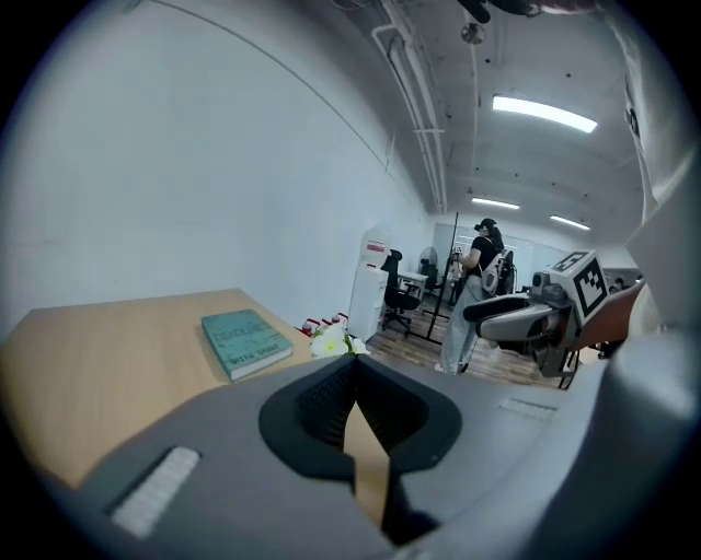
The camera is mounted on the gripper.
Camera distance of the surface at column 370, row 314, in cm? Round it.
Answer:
The surface at column 370, row 314 sits about 178 cm away.
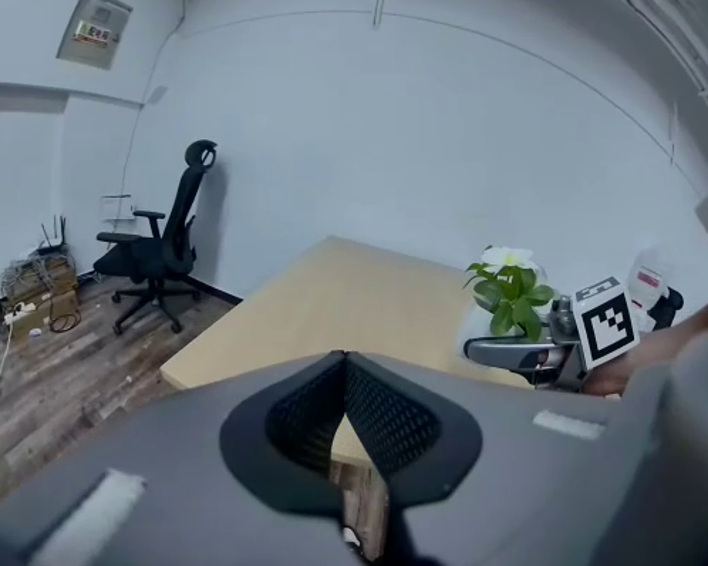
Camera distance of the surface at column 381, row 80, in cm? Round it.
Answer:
The surface at column 381, row 80 sits about 81 cm away.
